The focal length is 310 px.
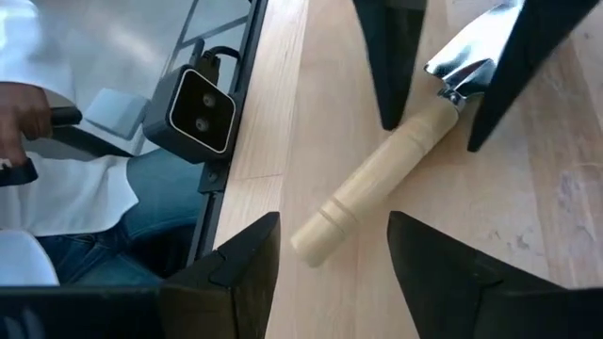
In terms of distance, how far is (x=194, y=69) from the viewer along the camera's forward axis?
7.34 inches

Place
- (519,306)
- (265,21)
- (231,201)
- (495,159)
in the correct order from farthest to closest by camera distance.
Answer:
(265,21) > (231,201) > (495,159) > (519,306)

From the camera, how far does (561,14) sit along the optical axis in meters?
0.087

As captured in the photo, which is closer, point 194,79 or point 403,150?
point 403,150

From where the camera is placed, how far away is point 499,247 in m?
0.115

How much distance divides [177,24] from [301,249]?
276.3 centimetres

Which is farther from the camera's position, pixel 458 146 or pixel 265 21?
pixel 265 21

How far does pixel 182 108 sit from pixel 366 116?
106mm

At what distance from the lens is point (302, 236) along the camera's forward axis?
13.1 centimetres

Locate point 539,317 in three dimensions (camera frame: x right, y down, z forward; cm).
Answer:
(3.5, 2.2, 4.5)

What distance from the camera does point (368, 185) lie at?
131mm

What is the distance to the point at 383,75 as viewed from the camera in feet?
0.437

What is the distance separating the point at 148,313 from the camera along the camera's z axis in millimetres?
35

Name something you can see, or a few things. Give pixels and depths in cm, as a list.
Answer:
- metal blade (471, 47): 15.1 cm

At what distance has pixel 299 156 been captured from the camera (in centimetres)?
17.9

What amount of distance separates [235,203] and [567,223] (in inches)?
6.26

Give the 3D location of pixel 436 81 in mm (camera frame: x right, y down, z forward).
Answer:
(68, -46, 155)

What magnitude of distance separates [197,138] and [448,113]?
13.6 centimetres
